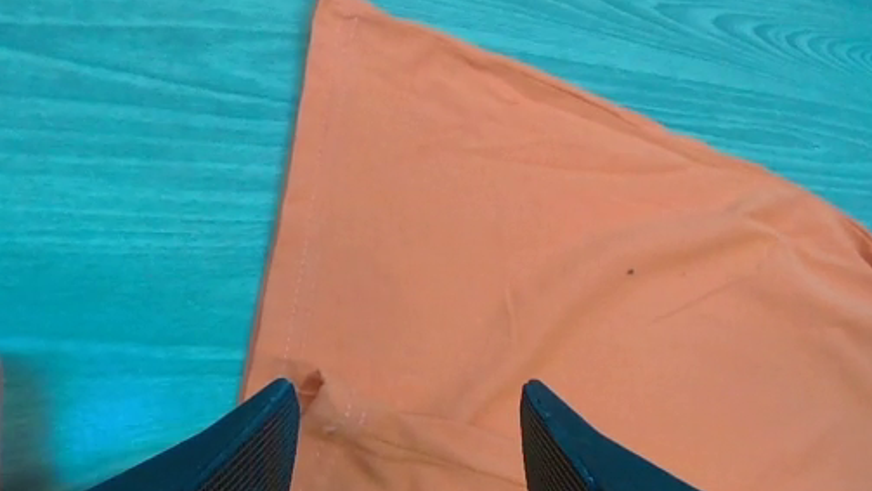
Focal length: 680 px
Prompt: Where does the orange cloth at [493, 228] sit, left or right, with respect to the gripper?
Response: right

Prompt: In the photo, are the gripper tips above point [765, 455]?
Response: yes

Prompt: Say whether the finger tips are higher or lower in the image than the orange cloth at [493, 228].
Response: lower

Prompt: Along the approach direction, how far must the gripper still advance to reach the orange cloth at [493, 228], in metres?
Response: 0.141 metres

